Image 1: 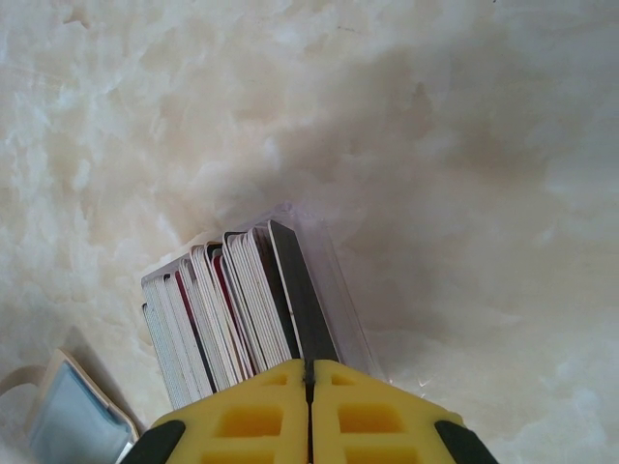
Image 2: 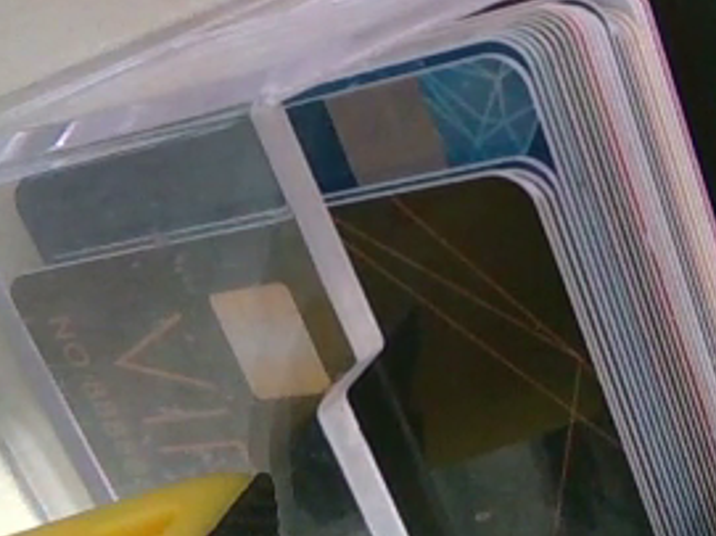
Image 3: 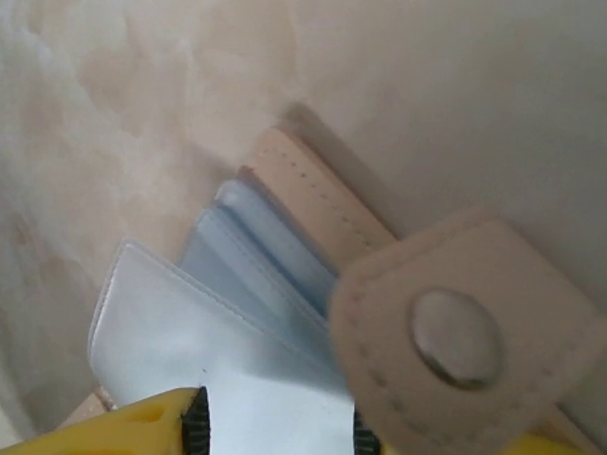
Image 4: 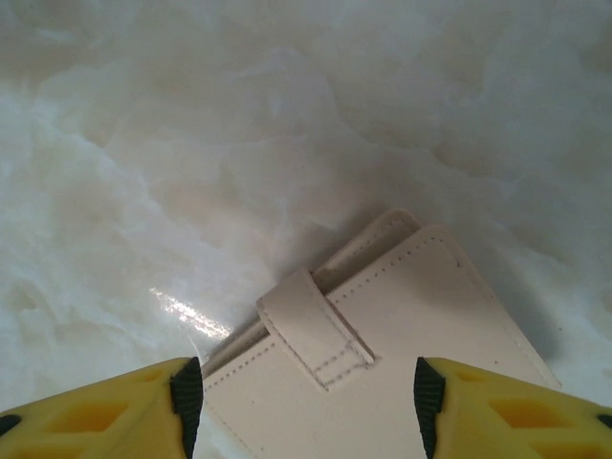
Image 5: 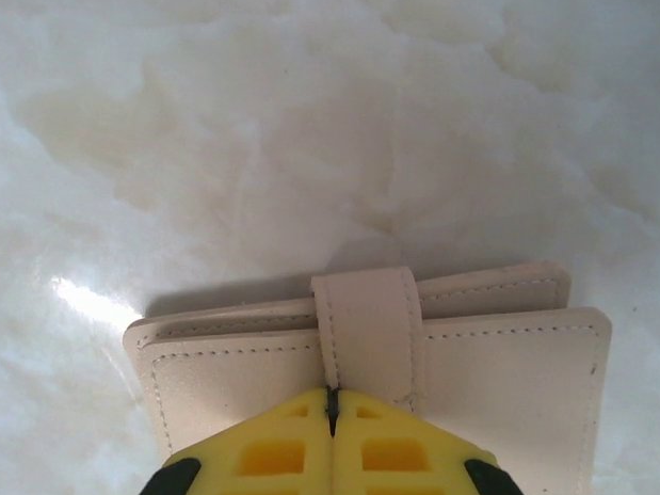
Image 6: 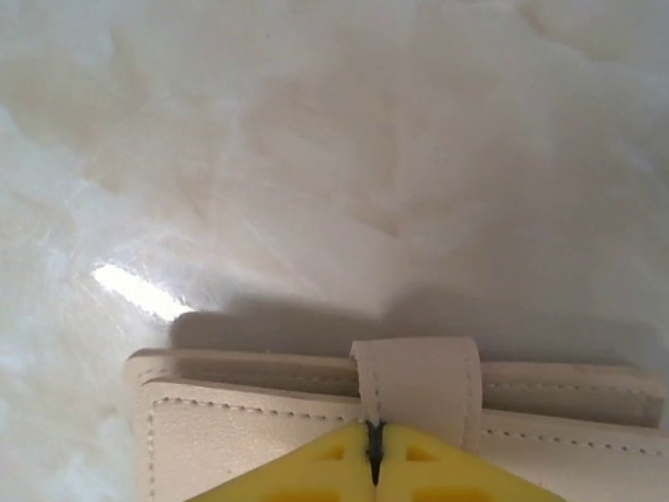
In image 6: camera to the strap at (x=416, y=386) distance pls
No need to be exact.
9 centimeters

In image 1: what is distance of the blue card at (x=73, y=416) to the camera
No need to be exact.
27 centimeters

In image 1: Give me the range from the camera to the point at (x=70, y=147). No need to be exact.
27 centimeters

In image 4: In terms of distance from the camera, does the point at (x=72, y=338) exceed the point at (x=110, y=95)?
yes

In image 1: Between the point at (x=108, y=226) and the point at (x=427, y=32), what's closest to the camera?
the point at (x=427, y=32)

